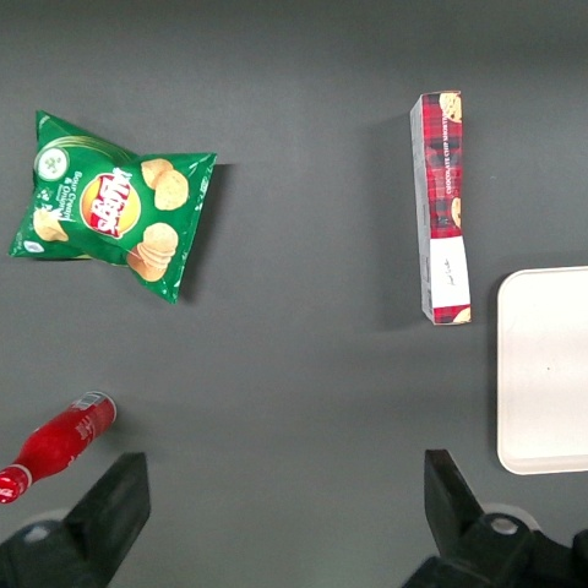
Question for the scene: gripper goes 83 cm ahead in its facing direction — is the box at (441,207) still beyond it? Return JSON.
Answer:
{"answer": false}
The box — left of the gripper or not? Return JSON.
Answer:
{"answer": false}
Which way in the onboard image, up or down, gets the tool pointing at the box? Return JSON.
Answer:
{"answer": "up"}
